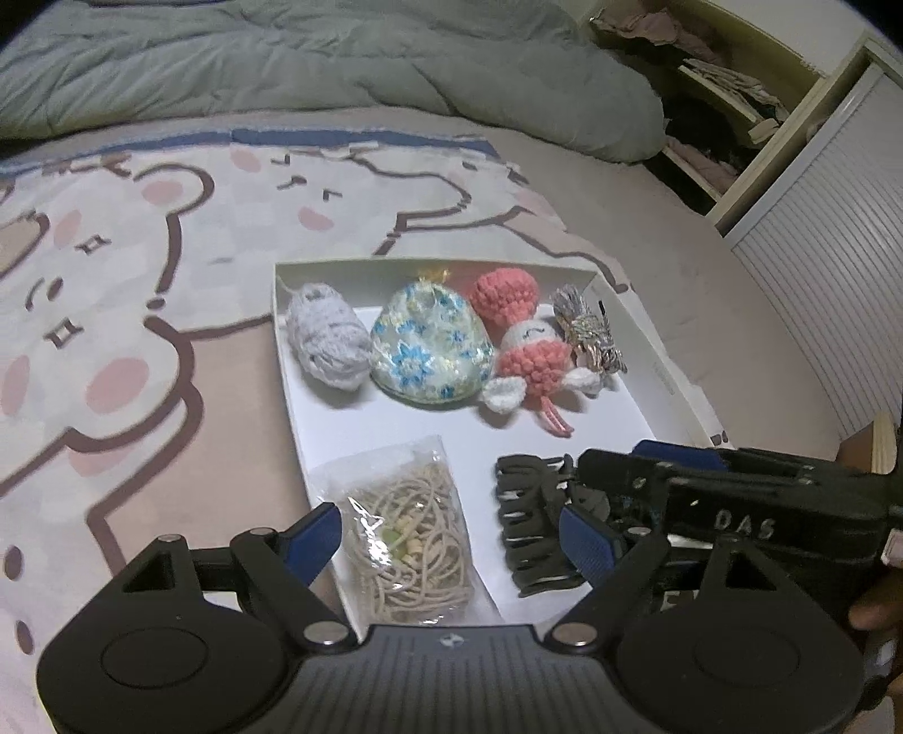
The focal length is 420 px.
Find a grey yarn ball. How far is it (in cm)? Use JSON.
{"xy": [328, 345], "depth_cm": 24.4}
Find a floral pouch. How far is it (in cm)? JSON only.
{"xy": [429, 353], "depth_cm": 28.4}
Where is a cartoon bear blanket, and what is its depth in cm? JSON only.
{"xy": [113, 317], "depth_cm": 22.9}
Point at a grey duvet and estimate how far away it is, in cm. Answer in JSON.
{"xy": [316, 68], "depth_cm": 47.9}
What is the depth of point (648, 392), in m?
0.371
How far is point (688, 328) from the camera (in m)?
0.557
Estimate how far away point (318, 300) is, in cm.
26.2
